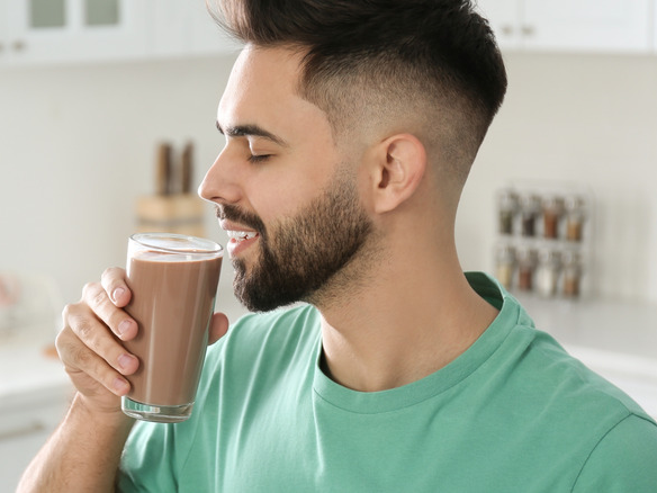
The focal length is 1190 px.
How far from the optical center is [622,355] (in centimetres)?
278

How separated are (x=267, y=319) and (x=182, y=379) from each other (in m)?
0.23

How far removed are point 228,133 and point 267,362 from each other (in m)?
0.32

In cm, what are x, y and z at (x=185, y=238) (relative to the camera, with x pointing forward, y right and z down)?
(137, -17, -1)

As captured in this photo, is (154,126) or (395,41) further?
(154,126)

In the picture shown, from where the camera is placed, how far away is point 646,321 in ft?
10.1

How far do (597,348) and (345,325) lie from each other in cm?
159

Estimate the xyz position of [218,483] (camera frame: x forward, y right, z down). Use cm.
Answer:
(144, -13, 29)

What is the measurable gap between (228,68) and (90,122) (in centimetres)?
50

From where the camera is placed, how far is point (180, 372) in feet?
4.44

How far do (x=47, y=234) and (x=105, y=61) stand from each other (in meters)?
0.52

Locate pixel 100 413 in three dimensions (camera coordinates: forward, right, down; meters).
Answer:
(1.45, -0.28, 0.21)

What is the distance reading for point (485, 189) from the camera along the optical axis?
11.7 ft

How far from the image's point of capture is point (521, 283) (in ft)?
11.0

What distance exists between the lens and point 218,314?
4.65 ft

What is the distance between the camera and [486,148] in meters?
3.54

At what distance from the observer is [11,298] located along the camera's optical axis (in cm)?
314

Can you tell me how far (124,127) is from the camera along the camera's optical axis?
347cm

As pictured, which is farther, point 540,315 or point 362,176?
point 540,315

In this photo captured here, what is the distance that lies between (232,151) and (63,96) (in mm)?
2117

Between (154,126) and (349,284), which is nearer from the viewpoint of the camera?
(349,284)
